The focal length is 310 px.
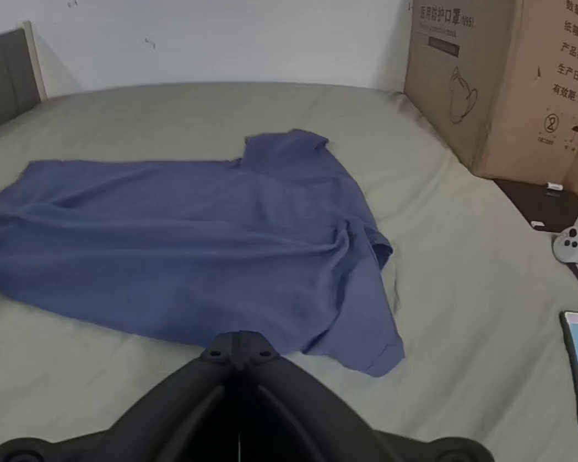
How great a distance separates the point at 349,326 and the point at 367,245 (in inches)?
4.17

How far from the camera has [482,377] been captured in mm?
247

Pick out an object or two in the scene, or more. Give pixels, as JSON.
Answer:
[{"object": "cardboard box", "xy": [523, 53]}]

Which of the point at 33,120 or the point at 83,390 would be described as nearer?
the point at 83,390

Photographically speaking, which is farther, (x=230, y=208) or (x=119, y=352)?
(x=230, y=208)

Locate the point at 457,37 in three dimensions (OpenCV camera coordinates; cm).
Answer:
(41.1, -43.0, 57.7)

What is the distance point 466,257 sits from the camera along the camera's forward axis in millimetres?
374

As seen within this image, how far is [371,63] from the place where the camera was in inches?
37.85

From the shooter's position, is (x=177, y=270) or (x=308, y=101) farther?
(x=308, y=101)

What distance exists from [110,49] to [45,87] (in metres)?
0.41

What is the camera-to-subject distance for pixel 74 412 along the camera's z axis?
0.619 feet

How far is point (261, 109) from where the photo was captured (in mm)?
750

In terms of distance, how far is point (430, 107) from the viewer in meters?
0.78

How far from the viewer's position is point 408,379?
250mm

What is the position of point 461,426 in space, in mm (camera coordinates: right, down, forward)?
(153, 166, 213)

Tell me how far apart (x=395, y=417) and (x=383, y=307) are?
10.3 cm

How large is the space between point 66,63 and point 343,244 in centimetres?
134.0

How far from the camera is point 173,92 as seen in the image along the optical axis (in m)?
0.89
